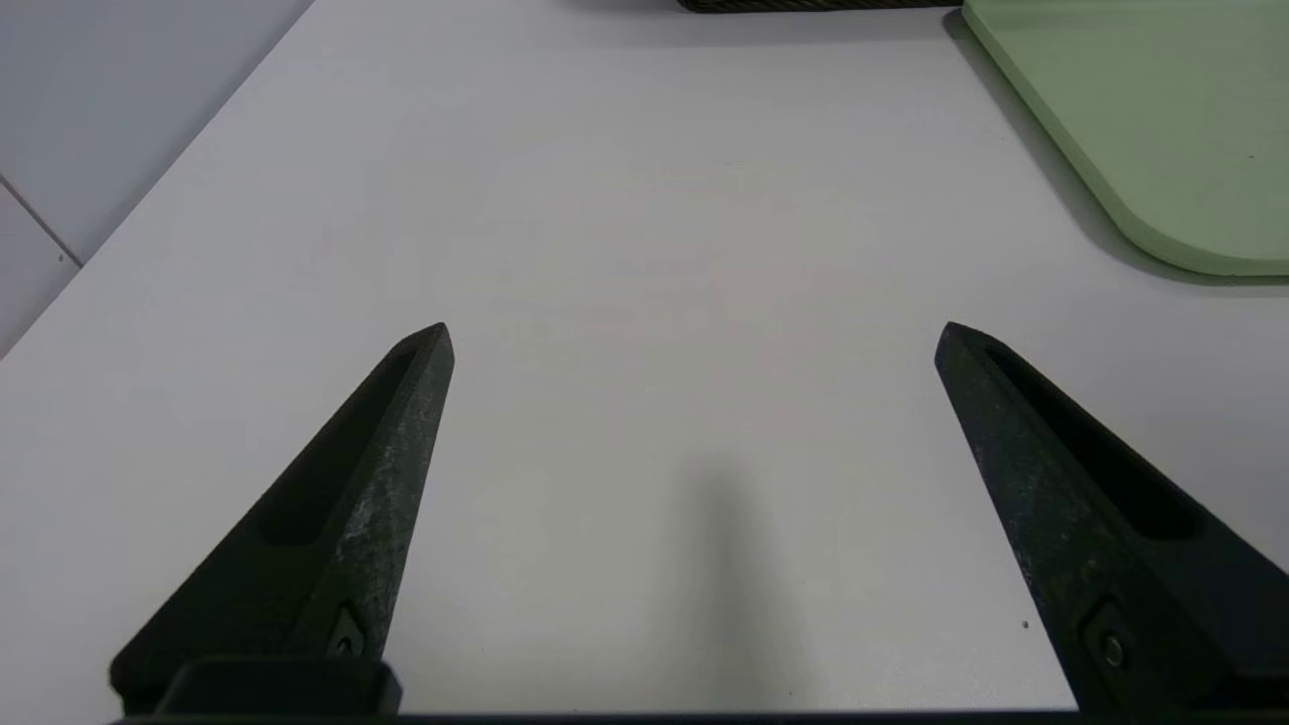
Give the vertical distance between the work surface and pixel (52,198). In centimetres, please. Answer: 2.7 centimeters
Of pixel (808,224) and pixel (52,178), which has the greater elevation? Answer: Pixel (52,178)
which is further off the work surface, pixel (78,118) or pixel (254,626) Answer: Pixel (254,626)
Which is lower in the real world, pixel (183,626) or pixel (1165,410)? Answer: Pixel (1165,410)
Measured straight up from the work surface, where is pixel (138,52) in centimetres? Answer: 4.4 centimeters
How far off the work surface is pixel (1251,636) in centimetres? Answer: 11.5 centimeters
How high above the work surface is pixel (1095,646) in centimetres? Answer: 9.8 centimeters
